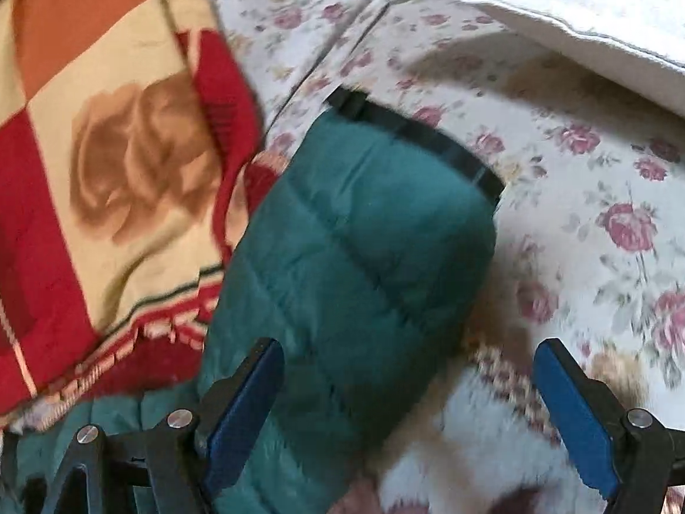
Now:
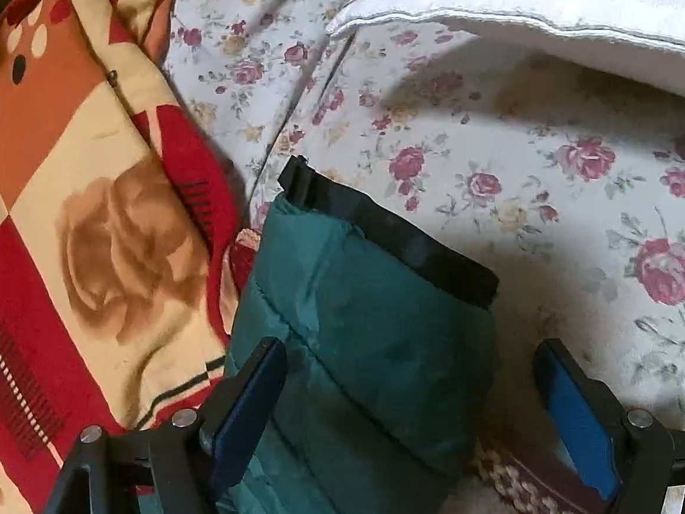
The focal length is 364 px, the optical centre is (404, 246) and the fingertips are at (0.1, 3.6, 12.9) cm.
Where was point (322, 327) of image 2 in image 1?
[355, 209]
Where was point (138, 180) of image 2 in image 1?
[168, 91]
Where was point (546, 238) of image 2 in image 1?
[536, 188]
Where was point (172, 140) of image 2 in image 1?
[208, 62]
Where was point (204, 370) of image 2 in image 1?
[196, 278]
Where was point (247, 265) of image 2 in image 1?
[266, 180]
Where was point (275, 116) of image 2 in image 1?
[304, 63]
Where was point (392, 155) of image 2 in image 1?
[413, 110]
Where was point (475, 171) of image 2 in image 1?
[483, 132]
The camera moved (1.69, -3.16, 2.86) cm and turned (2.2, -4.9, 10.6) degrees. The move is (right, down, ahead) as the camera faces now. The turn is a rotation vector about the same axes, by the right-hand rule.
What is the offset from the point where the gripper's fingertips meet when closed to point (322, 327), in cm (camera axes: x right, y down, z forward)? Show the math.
In image 1: (355, 209)
Lens distortion: small
Without the rotation = (355, 209) rotated by (-2.2, 4.9, -10.6) degrees = (382, 230)
Disparity in y = 230 - 327 = -97 px
Pixels from centre = 230 - 246 = -16 px
Depth = (focal length × move down - pixels from centre × move ahead) / disparity = (364 × (-3.16) - (-16) × 2.86) / (-97) = (-1150.24 - (-45.76)) / (-97) = -1104.48 / (-97) = 11.4 cm
Right of the camera = (x - centre x) × depth / focal length = (322 - 404) × 11.4 / 364 = -2.6 cm
Down from the camera = (y - centre y) × depth / focal length = (327 - 246) × 11.4 / 364 = 2.5 cm
Offset = (right, down, depth) - fingertips = (-2.6, 2.5, 11.4) - (0.1, 3.6, 12.9) = (-2.7, -1.1, -1.5) cm
Between the fingers? maybe
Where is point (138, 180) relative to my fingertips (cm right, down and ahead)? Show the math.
In image 1: (168, 91)
Lens distortion: noticeable, but triangulation still works here
Without the rotation = (168, 91) rotated by (-2.2, 4.9, -10.6) degrees = (191, 155)
Disparity in x = 191 - 138 = 53 px
Pixels from centre = 191 - 404 = -213 px
Depth = (focal length × move right - pixels from centre × move ahead) / disparity = (364 × 1.69 - (-213) × 2.86) / 53 = (615.16 - (-609.18)) / 53 = 1224.34 / 53 = 23.1 cm
Right of the camera ≈ -21.4 cm
Down from the camera ≈ -5.3 cm
Offset = (right, down, depth) - fingertips = (-21.4, -5.3, 23.1) - (0.1, 3.6, 12.9) = (-21.5, -8.9, 10.2) cm
Between the fingers? no
